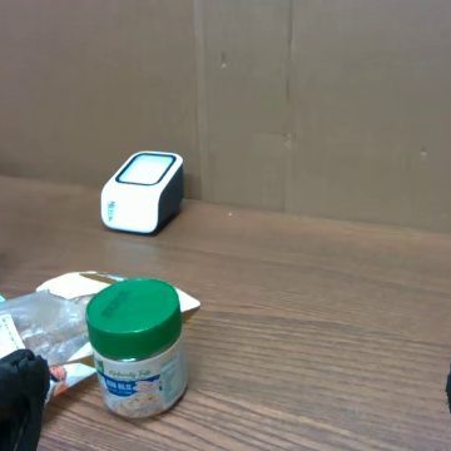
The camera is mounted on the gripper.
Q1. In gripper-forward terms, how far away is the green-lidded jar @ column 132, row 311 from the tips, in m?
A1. 0.161

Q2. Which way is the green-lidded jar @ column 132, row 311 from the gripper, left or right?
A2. left

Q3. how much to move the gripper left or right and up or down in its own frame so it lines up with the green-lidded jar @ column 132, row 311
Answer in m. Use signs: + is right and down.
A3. [-0.088, 0.103]

